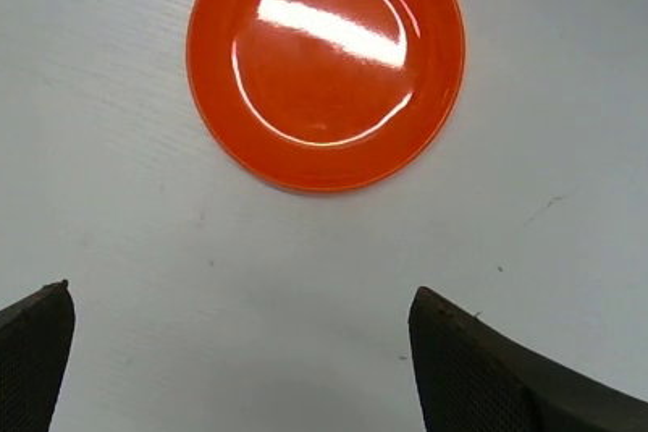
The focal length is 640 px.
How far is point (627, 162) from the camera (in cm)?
35.7
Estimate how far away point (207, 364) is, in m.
0.386
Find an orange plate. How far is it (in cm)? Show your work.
Location: (327, 41)
Opposite edges: (188, 49), (464, 49)
Apparent span = 464 - 188 = 276 px
True span ≈ 15.3 cm
Distance = focal length * true span / apparent span = 640 * 15.3 / 276 = 35.5 cm
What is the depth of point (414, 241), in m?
0.370
